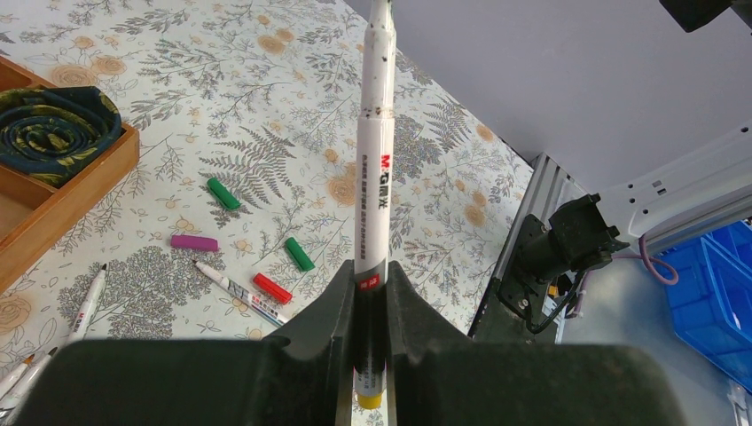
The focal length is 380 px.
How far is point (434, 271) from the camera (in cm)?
50.2
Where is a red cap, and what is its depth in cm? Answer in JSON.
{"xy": [264, 283], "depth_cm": 37.7}
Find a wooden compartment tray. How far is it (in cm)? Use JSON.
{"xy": [43, 209], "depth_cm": 28.4}
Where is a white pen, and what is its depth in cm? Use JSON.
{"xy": [238, 292], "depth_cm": 36.6}
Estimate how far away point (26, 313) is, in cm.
28.8
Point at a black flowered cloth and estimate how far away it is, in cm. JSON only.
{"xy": [61, 128], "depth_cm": 33.2}
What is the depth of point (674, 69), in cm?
61.9
